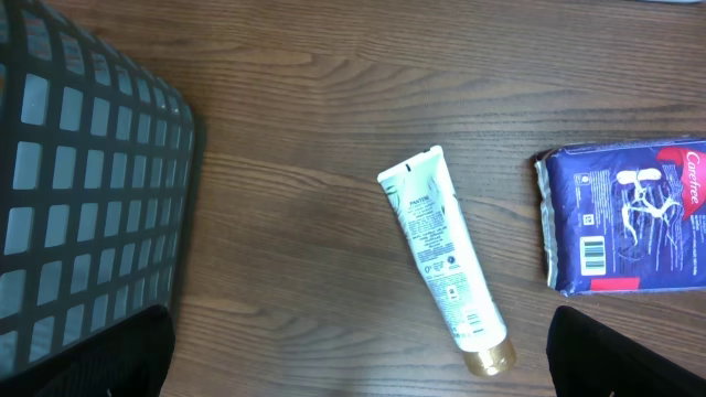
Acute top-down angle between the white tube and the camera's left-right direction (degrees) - 66°
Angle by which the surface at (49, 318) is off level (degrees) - 85°
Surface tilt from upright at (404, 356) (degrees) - 90°
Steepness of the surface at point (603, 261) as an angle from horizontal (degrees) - 5°
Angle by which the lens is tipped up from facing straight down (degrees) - 9°
